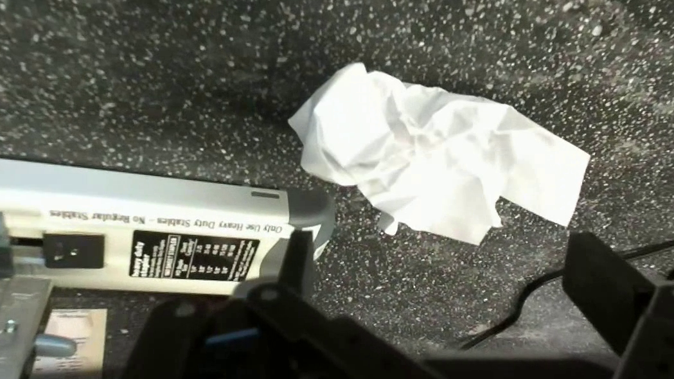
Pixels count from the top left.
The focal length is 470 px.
At what distance from the camera does point <499, 22> appear in millimetres? A rough figure will do. Say it as you would aloud.

two hundred five millimetres

At what distance from the camera does point <491, 270> appear in millimetres? A rough figure will do. Say it as you would aloud.

three hundred seventy-two millimetres

At what distance from the camera does point <469, 341> appear in millimetres? A rough figure will do. Say it as you would aloud.

four hundred seventy-eight millimetres

At what distance from the camera does point <412, 196> appear in millimetres? A rough figure will do. Say it as you would aloud.

two hundred eleven millimetres

At what distance from the camera does point <586, 134> appear in millimetres? A rough figure will do. Say it as you would aloud.

two hundred seventy millimetres

At what distance from the camera does point <11, 72> appear in millimetres? A rough figure will do. Say it as you would aloud.

one hundred eighty-nine millimetres

How far is point <290, 308> from point <491, 270> in millimetres? A rough figure will do. Say it as you would aloud.

three hundred three millimetres

